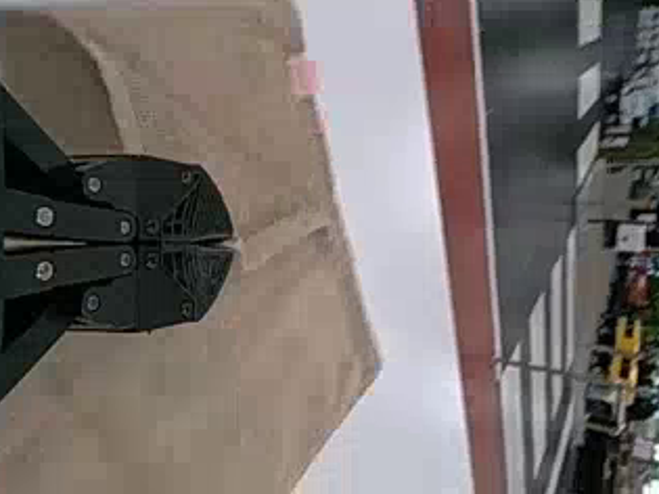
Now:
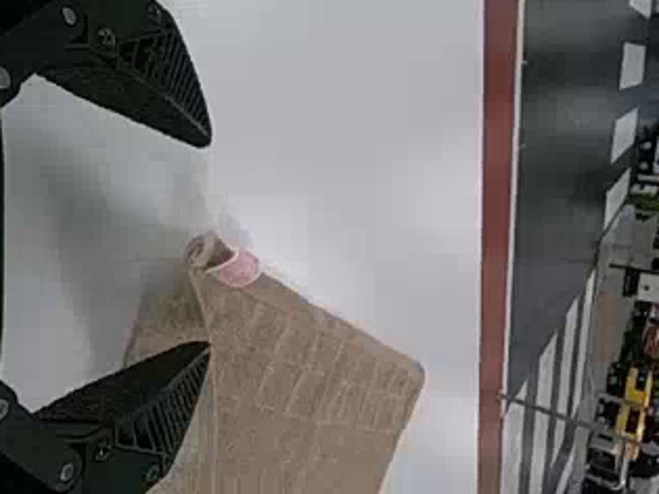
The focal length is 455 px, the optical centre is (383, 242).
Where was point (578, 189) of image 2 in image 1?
[547, 151]
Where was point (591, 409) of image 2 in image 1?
[584, 361]
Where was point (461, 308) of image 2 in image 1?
[428, 279]
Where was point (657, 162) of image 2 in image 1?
[624, 113]
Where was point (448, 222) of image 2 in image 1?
[404, 197]
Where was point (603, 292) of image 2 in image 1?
[584, 247]
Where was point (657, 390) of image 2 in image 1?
[646, 335]
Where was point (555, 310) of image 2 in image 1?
[538, 272]
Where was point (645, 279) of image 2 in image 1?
[623, 230]
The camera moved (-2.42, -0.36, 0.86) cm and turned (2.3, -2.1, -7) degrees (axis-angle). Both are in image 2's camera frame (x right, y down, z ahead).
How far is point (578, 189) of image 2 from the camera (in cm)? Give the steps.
In image 1: (547, 151)
Lens distortion: small
With the camera's turn undone = (547, 151) rotated by (-2.3, 2.1, 7) degrees = (574, 190)
Disparity in x = 574 - 578 = -4 px, too small to triangulate
Depth by eye ≈ 465.2 cm
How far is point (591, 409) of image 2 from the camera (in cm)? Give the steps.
In image 1: (584, 361)
Lens distortion: small
With the camera's turn undone = (584, 361) rotated by (-2.3, 2.1, 7) degrees = (589, 408)
Disparity in x = 589 - 591 = -2 px, too small to triangulate
Depth by eye ≈ 734.4 cm
